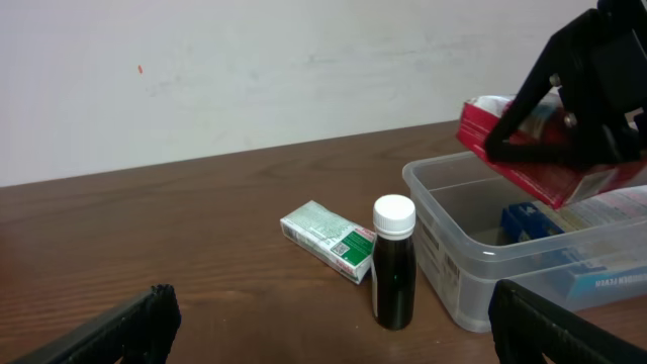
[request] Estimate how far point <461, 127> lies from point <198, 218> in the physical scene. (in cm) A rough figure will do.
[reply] approx. 35 centimeters
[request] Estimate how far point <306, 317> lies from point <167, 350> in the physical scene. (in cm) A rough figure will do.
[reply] approx. 21 centimeters
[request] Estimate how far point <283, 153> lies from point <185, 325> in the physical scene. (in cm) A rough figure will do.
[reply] approx. 35 centimeters
